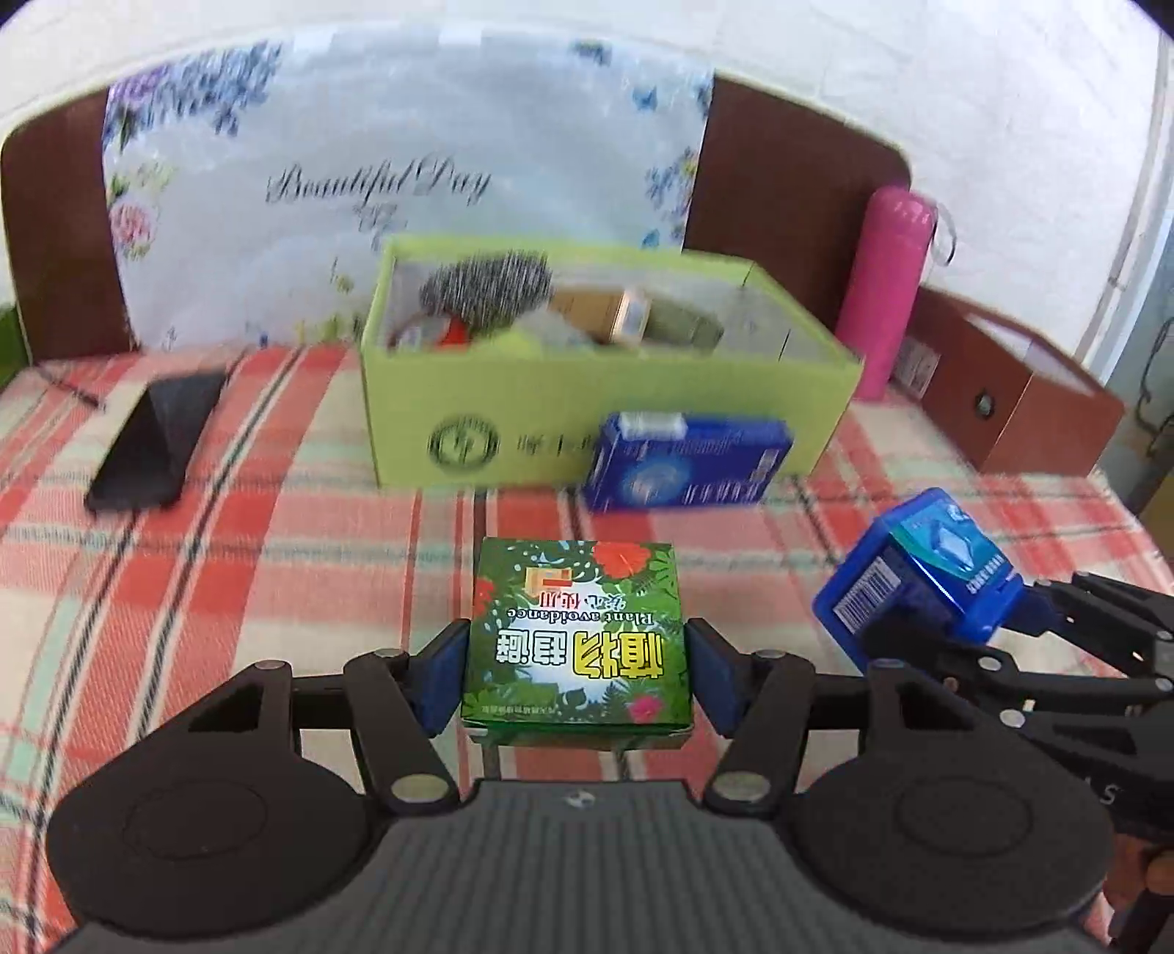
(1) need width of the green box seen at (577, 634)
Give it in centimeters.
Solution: 6 cm
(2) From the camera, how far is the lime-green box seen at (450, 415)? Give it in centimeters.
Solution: Estimated at 25 cm.
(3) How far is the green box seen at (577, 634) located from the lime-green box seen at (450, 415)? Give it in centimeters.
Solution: Straight line: 15 cm.
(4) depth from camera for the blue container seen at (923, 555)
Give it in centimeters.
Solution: 15 cm, roughly.
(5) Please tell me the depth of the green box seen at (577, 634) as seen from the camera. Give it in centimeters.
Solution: I'd estimate 14 cm.
